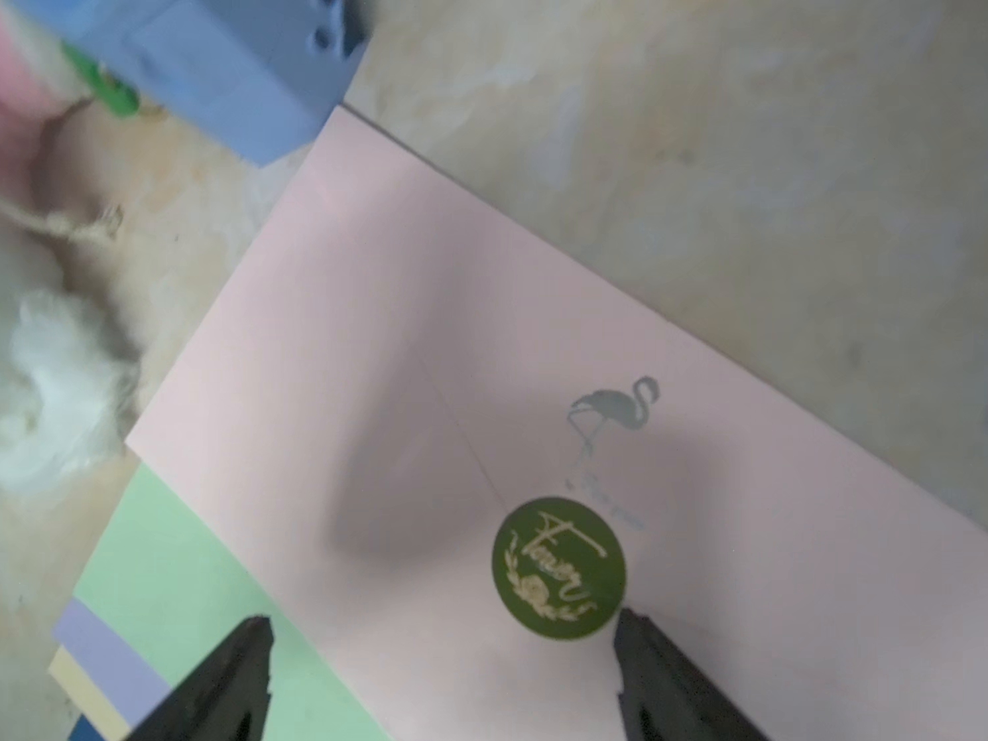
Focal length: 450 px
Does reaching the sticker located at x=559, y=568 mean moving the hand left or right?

Right

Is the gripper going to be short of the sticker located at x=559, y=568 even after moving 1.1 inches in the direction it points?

No

